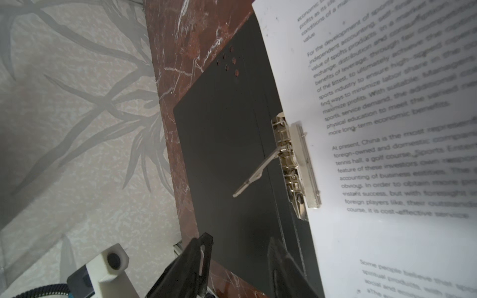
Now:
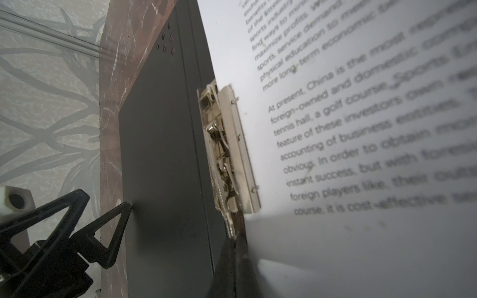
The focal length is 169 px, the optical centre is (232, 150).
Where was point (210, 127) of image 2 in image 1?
moved
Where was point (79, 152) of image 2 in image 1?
[139, 119]
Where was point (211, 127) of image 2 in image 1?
moved
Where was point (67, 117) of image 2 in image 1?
[121, 81]
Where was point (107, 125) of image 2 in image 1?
[176, 89]
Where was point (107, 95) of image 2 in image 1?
[170, 52]
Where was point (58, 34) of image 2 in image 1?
out of view
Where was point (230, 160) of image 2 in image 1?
moved
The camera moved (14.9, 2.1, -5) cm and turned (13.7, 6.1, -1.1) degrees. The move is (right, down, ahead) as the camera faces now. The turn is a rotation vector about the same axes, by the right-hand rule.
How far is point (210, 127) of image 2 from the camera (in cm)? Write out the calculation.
In image 1: it moved, so can't triangulate
Estimated depth: about 10.6 cm
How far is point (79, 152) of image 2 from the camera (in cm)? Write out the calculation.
In image 1: (139, 119)
Lens distortion: small
With the camera's turn undone = (139, 119) rotated by (-13.7, -6.1, 1.1) degrees = (116, 157)
Shift in x = 116 - 79 = 37 px
Pixels from centre = 116 - 232 = -116 px
Depth = (focal length * move right - pixels from centre * move ahead) / shift = (169 * 14.9 - (-116) * (-5)) / 37 = (2518.1 - 580) / 37 = 1938.1 / 37 = 52.4 cm
